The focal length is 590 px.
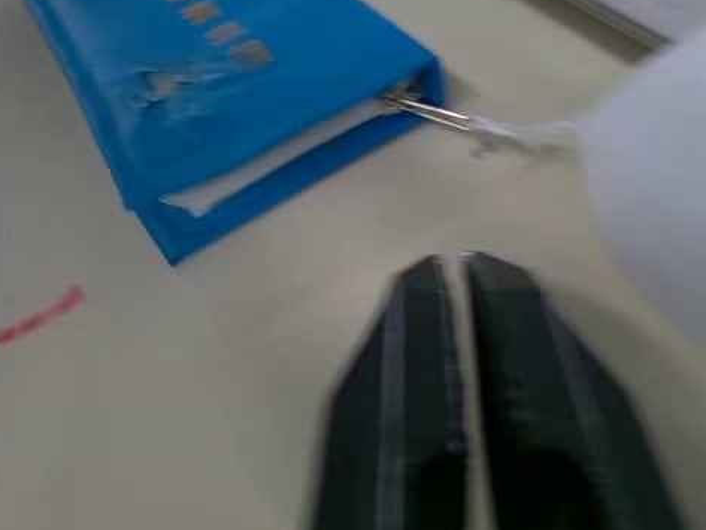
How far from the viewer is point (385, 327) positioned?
7.6 cm

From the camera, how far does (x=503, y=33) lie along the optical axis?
0.168 m

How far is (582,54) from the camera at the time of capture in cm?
15.6

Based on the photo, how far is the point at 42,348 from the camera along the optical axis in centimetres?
13.6

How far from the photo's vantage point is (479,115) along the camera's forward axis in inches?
5.92

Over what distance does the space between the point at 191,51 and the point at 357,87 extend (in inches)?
2.03

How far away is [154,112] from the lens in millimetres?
148

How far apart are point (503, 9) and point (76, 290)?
0.143 meters

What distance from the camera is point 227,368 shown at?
12.4cm

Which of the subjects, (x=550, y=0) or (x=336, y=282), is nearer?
(x=336, y=282)

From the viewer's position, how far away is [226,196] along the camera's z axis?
0.140 meters

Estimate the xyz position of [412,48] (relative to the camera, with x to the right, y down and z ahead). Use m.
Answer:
(0.015, -0.056, 0.149)

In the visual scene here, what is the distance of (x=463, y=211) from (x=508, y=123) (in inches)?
1.19

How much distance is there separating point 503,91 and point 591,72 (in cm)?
2.4

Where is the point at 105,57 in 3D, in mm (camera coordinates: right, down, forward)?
(-70, -59, 168)

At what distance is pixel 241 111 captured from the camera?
14.3 centimetres

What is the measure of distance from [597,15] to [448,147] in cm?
6.6

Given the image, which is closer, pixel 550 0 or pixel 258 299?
pixel 258 299

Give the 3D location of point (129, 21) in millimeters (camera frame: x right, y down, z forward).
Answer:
(-67, -73, 178)

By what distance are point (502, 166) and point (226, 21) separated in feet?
0.299
